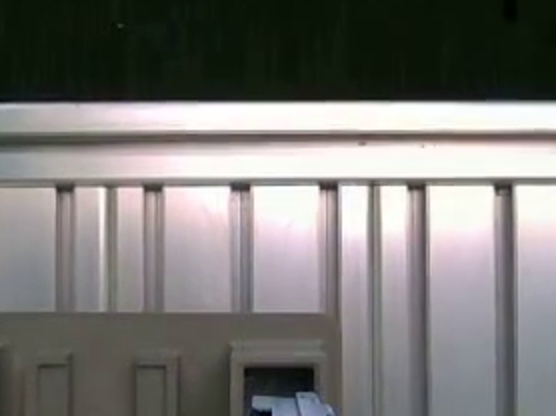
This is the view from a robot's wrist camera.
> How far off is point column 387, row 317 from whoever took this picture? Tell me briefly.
Measured from the camera, point column 387, row 317 is 356 mm away.
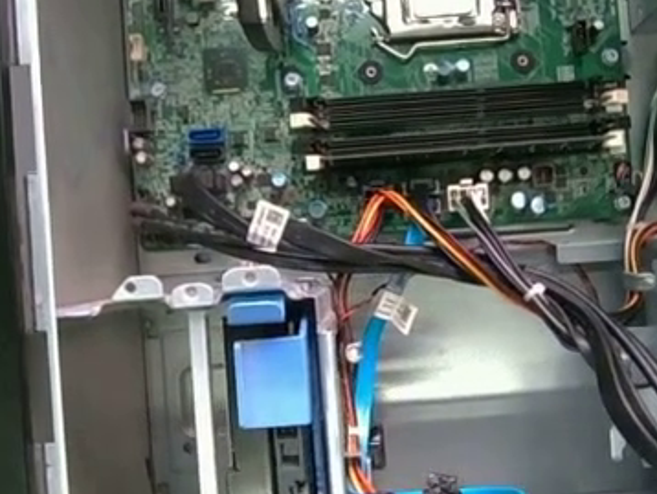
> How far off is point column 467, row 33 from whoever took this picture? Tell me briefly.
Measured from the camera, point column 467, row 33 is 352 mm away.
